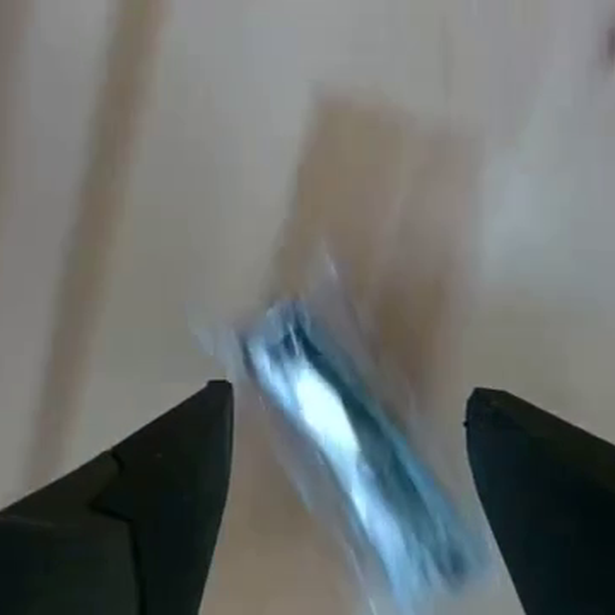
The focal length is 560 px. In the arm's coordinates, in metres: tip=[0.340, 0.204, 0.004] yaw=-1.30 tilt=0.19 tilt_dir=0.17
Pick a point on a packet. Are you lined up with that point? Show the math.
Packet: at (345, 439)
Spot straight below the gripper: (344, 383)
Offset right in the image ~ 0.000 m
Offset up in the image ~ -0.014 m
Image right, in the arm's axes = (cos(yaw), sin(yaw)) = (cos(-1.30), sin(-1.30)) = (0.267, -0.964)
Image up, in the arm's axes = (-sin(yaw), cos(yaw)) = (0.964, 0.267)
Move = offset right * image right + offset up * image up = 0.000 * (0.267, -0.964) + (-0.014) * (0.964, 0.267) = (-0.013, -0.004) m
New position = tip + move = (0.340, 0.204) + (-0.013, -0.004) = (0.327, 0.200) m
Distance to move = sqrt((-0.013)**2 + (-0.004)**2) = 0.014 m
Lined up (within 0.02 m)? 0.014 < 0.02, so yes
